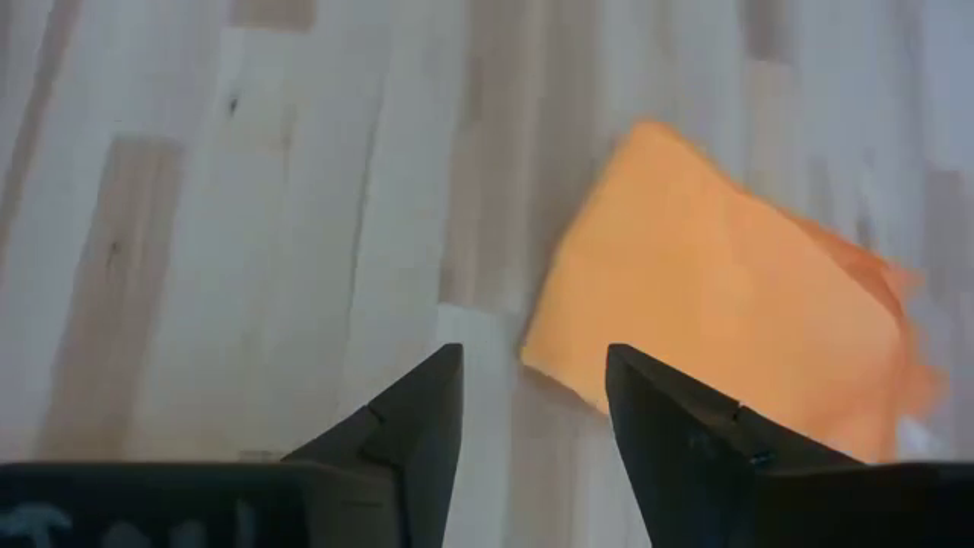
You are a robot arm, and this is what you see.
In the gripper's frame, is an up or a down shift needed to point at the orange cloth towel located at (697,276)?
Down
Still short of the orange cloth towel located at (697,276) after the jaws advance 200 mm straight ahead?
No
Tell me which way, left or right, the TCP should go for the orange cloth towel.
Right
